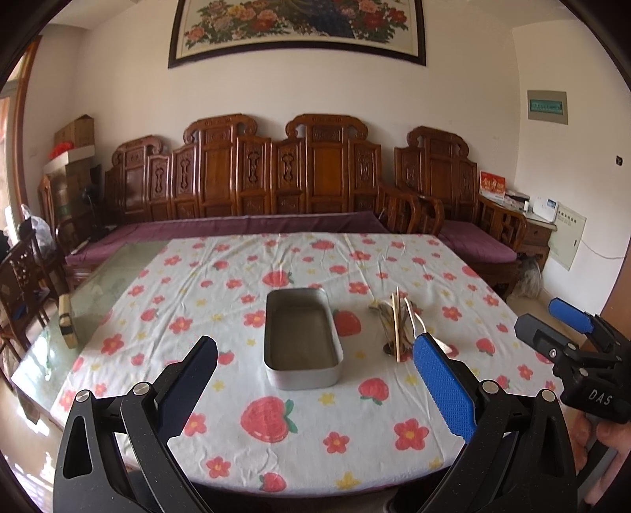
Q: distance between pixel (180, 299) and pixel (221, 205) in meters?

The distance is about 1.06 m.

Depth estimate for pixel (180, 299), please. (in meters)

It's about 0.53 m away.

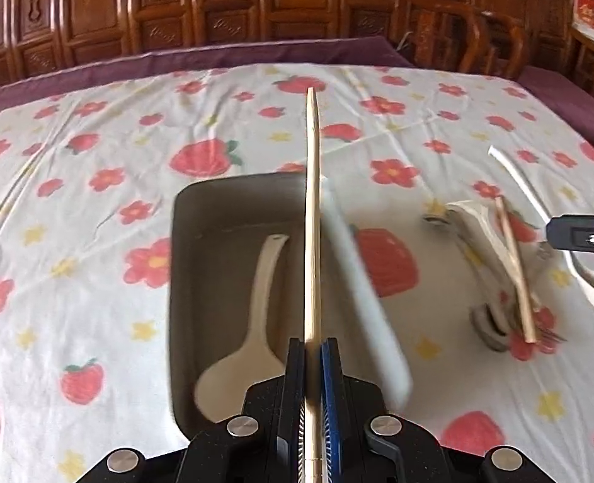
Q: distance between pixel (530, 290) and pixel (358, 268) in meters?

The distance is about 0.17 m.

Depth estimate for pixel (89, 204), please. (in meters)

It's about 0.36 m away.

